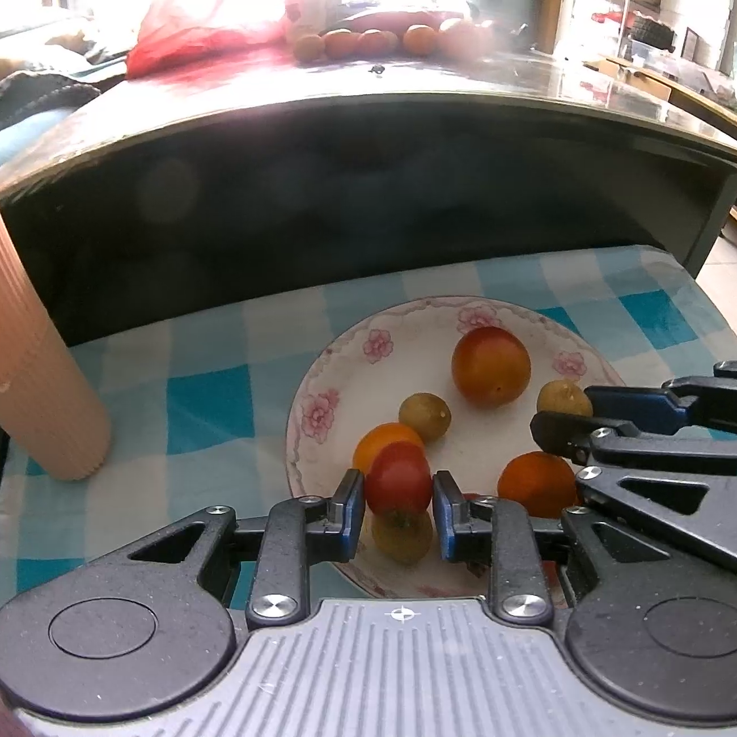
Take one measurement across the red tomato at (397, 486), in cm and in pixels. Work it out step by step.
Actual size ≈ 2.5 cm
Opposite edges: (396, 442), (399, 511)
Size in the image = √((399 - 396)² + (511 - 442)²) = 69 px
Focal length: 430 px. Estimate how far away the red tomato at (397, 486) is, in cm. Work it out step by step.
Depth = focal length × actual size / size in the image = 430 × 2.5 / 69 = 15.6 cm
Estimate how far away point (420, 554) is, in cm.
17.0
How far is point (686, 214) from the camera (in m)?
0.32
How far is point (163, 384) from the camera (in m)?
0.24
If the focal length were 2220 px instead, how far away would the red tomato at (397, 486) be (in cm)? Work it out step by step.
Depth = focal length × actual size / size in the image = 2220 × 2.5 / 69 = 80.4 cm
